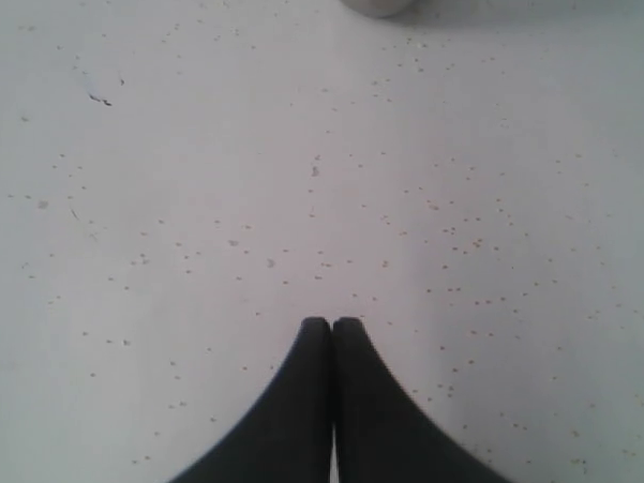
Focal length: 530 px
[INFO] the point at (x=54, y=108) range from camera: 30.2 cm
[INFO] range to the point at (x=228, y=60): 31.7 cm
[INFO] estimated depth of the point at (x=327, y=404): 8.7 cm
[INFO] the point at (x=9, y=244) distance from viewpoint: 28.1 cm
[INFO] depth reading for the point at (x=470, y=296): 29.1 cm
[INFO] spatial distance the point at (x=476, y=425) to the point at (x=54, y=108): 28.8 cm
